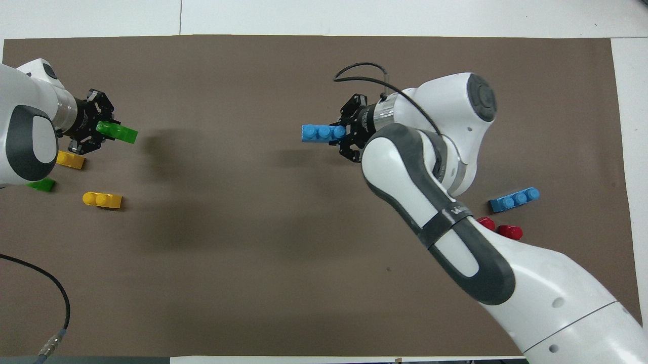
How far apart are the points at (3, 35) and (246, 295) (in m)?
0.937
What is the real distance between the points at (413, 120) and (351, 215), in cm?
38.0
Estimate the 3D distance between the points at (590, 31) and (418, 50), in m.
0.455
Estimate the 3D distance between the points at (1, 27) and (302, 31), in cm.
79.6
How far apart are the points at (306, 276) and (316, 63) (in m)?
0.537
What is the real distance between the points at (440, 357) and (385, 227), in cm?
32.5
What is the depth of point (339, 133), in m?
0.718
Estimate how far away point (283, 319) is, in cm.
81.8
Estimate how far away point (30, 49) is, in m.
0.912
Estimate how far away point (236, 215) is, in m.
0.849
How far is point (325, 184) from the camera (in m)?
0.854
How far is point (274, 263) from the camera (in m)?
0.838
